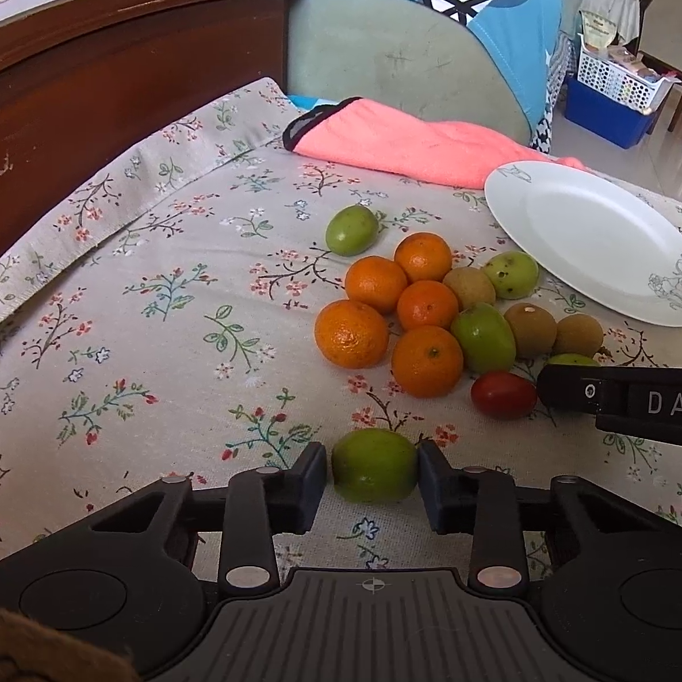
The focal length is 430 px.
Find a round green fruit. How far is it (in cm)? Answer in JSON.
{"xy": [372, 463], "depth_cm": 14.0}
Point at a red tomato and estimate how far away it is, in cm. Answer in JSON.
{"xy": [504, 396], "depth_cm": 18.4}
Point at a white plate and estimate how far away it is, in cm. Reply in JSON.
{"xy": [583, 227], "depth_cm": 30.7}
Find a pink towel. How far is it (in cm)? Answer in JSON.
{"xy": [366, 134], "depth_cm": 33.6}
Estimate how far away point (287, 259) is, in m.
0.252
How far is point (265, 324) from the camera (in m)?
0.217
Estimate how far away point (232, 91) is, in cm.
38.3
